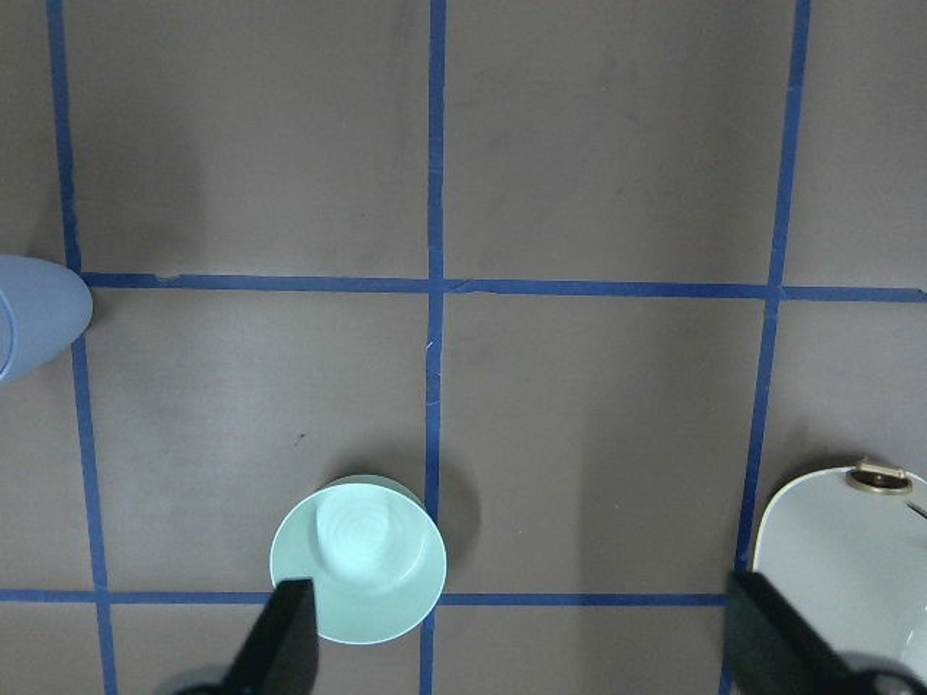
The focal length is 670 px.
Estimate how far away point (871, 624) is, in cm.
51.5
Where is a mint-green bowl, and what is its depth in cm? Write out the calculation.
Position in the image: (362, 536)
Opposite edges: (308, 499), (418, 623)
Size in pixels = √((418 - 308)² + (623 - 499)²) = 166 px
Actual size ≈ 11.5 cm
Distance from the camera = focal length · actual size / size in pixels = 670 · 11.5 / 166 = 46.4 cm
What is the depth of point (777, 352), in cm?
47.8
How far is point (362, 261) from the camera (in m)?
0.46
